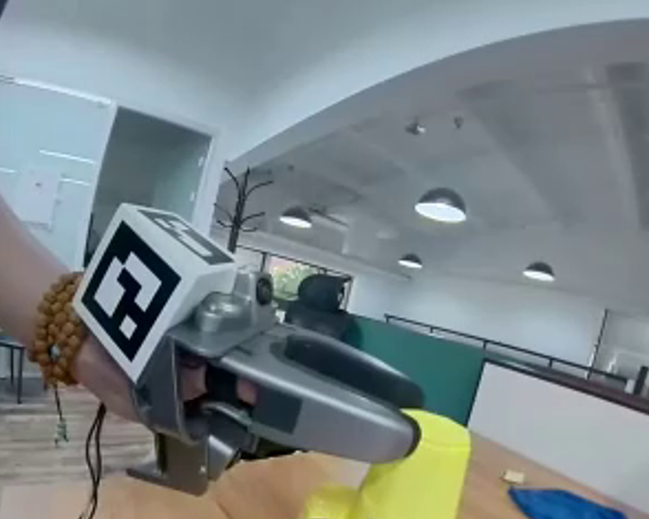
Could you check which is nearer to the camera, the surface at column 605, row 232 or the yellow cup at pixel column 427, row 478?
yellow cup at pixel column 427, row 478

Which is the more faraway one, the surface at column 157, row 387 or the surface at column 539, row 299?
surface at column 539, row 299

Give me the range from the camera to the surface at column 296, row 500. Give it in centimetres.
37.4

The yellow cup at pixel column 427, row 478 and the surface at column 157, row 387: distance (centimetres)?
14.0

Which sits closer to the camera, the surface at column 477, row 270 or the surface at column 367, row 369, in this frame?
surface at column 367, row 369

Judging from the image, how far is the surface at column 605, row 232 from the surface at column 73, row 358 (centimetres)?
644.0

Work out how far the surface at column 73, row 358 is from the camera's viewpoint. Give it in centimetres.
18.1

